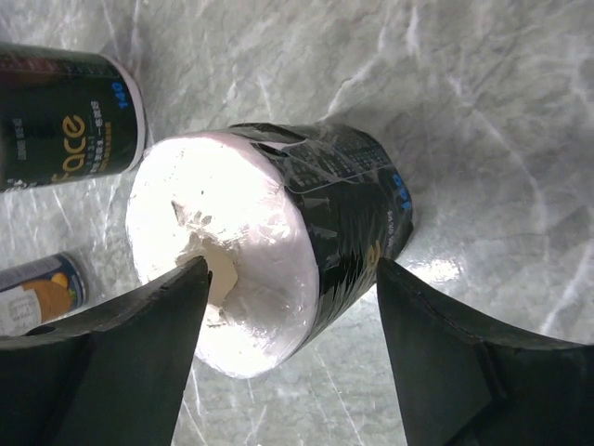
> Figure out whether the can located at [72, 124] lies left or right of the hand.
left
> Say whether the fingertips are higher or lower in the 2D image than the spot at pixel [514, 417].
higher
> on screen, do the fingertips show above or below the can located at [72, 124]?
below
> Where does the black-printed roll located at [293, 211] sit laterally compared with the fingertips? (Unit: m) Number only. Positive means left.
-0.002
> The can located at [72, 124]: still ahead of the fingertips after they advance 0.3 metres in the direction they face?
no
